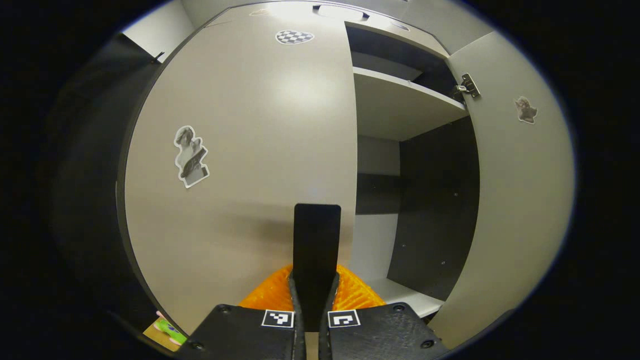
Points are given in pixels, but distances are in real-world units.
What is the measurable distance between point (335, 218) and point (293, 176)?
0.054 m

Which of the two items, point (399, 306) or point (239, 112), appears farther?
point (239, 112)

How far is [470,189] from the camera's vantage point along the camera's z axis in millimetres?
220

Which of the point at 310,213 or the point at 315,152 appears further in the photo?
the point at 315,152

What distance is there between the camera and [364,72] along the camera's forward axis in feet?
0.523

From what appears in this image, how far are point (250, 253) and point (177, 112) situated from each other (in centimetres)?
16.3

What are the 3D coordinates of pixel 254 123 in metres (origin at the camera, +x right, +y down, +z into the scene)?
(-0.053, -0.054, 0.134)

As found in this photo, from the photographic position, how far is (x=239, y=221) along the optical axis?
126mm

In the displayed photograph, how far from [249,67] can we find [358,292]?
23.3cm

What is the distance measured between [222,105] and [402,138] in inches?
16.16

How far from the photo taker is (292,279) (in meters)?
0.100

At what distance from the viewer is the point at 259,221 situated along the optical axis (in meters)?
0.130

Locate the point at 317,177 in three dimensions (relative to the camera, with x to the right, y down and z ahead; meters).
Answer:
(-0.002, -0.002, 0.140)

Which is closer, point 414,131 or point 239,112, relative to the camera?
point 239,112

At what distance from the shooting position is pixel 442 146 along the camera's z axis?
0.291 m

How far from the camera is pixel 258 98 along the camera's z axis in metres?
0.136

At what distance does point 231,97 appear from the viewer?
13.1 centimetres

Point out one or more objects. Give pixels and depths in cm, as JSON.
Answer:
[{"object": "black upright handle", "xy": [316, 245], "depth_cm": 10.1}]
